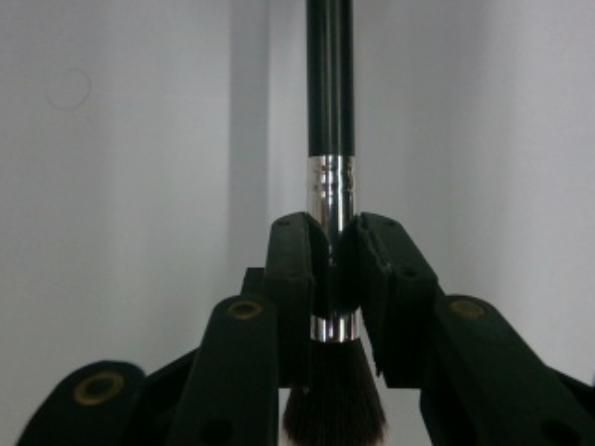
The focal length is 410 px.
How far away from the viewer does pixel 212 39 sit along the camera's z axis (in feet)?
0.450

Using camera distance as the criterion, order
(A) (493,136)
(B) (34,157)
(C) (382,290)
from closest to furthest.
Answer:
1. (C) (382,290)
2. (B) (34,157)
3. (A) (493,136)

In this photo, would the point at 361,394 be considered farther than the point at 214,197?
No

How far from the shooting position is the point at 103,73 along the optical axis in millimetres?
133

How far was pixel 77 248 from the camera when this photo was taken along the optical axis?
0.446 ft

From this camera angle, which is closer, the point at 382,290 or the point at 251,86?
the point at 382,290

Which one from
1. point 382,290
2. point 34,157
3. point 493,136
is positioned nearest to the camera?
point 382,290

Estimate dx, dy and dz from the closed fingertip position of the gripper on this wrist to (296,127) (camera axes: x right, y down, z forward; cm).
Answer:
(-0.9, -4.0, 3.1)

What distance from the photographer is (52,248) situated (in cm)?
13.5

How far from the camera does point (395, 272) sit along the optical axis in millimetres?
73

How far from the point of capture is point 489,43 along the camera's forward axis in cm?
15.0

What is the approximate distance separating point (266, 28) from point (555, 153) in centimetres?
12.0

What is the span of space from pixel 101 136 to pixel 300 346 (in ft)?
0.340

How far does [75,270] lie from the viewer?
136 millimetres

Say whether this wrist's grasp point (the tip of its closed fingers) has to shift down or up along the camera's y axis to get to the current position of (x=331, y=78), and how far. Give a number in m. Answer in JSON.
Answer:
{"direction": "up", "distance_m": 0.037}

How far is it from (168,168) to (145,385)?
9.3cm

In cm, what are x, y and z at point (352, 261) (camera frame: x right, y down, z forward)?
(1.3, 0.9, 9.2)

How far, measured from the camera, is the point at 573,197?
0.159 m

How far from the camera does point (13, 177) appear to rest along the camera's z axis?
13.2cm

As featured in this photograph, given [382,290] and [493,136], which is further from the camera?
[493,136]

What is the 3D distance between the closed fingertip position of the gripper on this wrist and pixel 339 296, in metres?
0.024

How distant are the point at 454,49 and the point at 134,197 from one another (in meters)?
0.127

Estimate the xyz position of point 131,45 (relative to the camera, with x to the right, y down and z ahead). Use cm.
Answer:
(-5.5, -5.9, 13.4)

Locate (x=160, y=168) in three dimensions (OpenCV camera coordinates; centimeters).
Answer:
(-4.7, -1.9, 13.8)

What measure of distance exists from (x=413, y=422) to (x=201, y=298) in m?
0.094

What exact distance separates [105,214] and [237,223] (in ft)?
0.145

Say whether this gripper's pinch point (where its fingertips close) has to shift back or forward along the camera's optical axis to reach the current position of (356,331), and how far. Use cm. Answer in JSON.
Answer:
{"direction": "back", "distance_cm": 2.1}
